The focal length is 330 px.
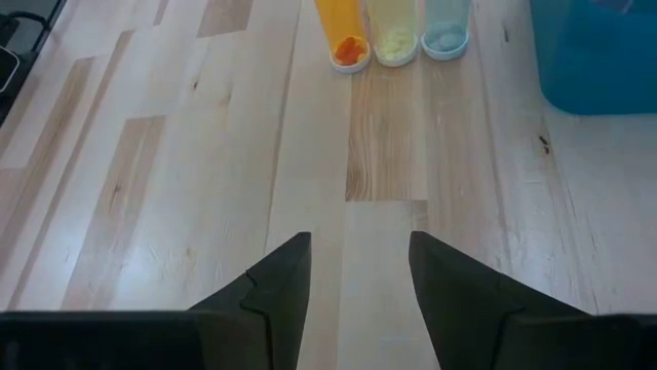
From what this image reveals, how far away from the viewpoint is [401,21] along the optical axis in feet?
0.625

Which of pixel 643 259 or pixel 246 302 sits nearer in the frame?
pixel 246 302

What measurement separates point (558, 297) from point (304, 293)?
118 millimetres

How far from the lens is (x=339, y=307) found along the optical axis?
6.44 inches

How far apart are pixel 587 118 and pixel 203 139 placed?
225mm

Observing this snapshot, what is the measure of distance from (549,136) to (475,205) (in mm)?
53

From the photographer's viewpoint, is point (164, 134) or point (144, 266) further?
point (164, 134)

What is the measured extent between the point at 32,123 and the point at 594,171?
40.6 cm

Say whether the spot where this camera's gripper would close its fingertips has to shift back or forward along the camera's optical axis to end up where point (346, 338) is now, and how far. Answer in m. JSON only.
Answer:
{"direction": "forward", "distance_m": 0.048}

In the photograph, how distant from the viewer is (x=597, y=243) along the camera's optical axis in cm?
14.6

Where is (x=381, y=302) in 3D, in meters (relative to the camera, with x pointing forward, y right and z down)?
(0.160, 0.024, 0.055)

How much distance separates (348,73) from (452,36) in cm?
6.6

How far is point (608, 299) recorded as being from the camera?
137mm

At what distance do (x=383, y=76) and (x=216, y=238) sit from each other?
143 mm

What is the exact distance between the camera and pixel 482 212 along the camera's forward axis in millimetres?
164

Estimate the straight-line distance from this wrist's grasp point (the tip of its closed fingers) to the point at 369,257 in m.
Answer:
0.063

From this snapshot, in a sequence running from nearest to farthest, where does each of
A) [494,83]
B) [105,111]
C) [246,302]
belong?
[246,302] < [494,83] < [105,111]

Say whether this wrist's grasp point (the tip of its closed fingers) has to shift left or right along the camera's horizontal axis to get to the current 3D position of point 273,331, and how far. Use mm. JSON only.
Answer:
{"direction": "left", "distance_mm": 21}

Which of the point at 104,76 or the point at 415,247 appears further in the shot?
the point at 104,76

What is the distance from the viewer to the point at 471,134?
0.181m

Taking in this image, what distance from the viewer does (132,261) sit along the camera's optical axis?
8.04 inches

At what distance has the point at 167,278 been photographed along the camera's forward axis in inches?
7.64

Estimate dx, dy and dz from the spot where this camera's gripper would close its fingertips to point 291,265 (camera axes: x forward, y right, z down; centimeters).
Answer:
(-3.0, -2.0, 0.0)

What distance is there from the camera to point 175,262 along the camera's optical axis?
0.197 meters

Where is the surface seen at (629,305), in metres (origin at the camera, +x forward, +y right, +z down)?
(0.135, 0.122, 0.048)

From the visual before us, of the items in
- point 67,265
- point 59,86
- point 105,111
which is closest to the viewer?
point 67,265

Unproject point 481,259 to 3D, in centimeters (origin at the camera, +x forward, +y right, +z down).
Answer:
(15.6, 7.1, 3.3)
